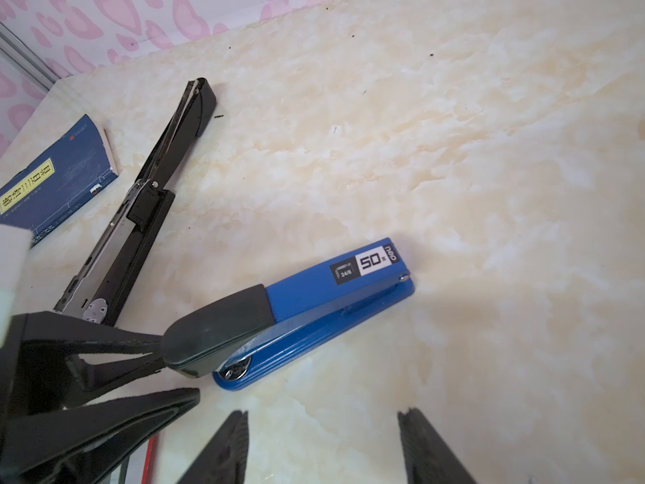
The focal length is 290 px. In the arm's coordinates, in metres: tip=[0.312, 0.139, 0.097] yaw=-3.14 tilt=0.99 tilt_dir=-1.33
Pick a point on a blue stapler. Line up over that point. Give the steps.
Blue stapler: pixel (236, 339)
Where the gripper would land: (371, 423)
Gap right in the image ≈ -0.057 m
Gap up in the image ≈ 0.037 m
Image right, in the arm's axes = (cos(yaw), sin(yaw)) = (cos(-3.14), sin(-3.14)) = (-1.000, -0.002)
Image up, in the arm's axes = (-sin(yaw), cos(yaw)) = (0.002, -1.000)
Move = gap right × image right + gap up × image up = -0.057 × (-1.000, -0.002) + 0.037 × (0.002, -1.000) = (0.057, -0.037) m
Target = tip + move = (0.312, 0.139) + (0.057, -0.037) = (0.369, 0.102) m
Distance to move = √(0.057² + (-0.037)²) = 0.068 m
Lined up already (within 0.02 m)? 0.068 ≥ 0.02, so no
